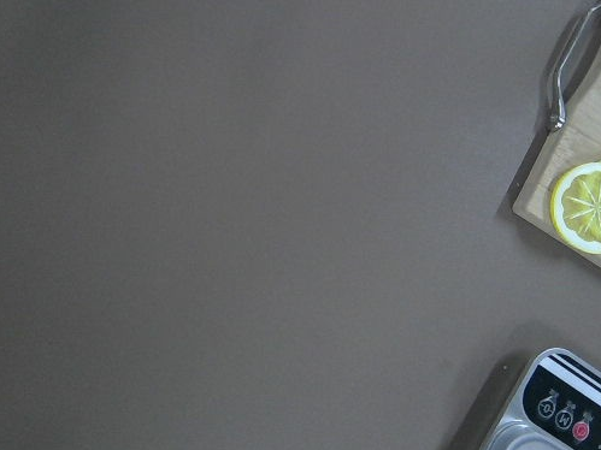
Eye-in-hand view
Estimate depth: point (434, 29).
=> 36.1 centimetres, roughly.
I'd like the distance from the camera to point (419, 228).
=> Depth: 35.7 centimetres.
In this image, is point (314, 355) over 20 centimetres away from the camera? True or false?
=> true
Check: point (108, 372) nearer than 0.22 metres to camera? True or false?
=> false
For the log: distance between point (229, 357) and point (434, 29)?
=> I get 24.4 centimetres.
